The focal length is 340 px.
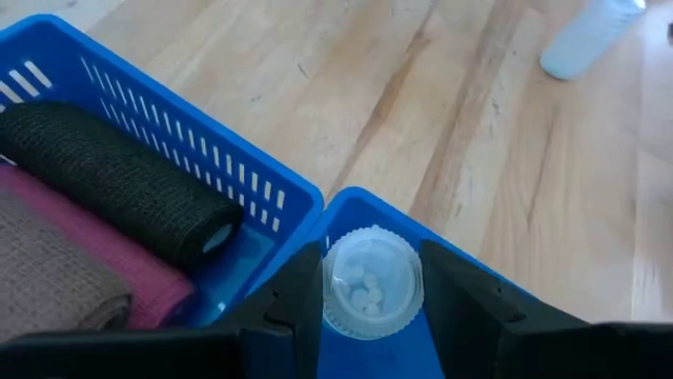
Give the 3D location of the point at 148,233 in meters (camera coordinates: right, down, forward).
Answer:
(-0.079, 0.017, 0.140)

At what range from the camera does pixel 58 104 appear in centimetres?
15.9

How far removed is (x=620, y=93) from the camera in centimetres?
29.9

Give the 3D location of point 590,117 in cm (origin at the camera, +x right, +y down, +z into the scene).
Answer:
(20.8, -6.2, 27.8)

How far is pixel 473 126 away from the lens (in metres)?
0.250

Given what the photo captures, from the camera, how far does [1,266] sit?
10.2 centimetres

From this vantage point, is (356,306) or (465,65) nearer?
(356,306)

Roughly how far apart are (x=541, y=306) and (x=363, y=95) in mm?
202

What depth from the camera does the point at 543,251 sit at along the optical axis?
21.6 cm

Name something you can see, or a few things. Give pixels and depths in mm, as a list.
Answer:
- white bottle (370, 284): 95 mm
- blue tray (210, 167): 161 mm

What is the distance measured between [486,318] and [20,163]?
0.188 m

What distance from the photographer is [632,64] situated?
0.321 m

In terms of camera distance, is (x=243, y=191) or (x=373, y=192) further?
(x=373, y=192)

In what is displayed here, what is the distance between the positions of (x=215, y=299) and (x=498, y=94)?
0.251 m

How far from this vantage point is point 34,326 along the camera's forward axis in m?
0.095

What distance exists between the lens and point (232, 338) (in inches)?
1.38

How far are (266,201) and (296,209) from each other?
0.018 meters

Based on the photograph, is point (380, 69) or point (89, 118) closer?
point (89, 118)
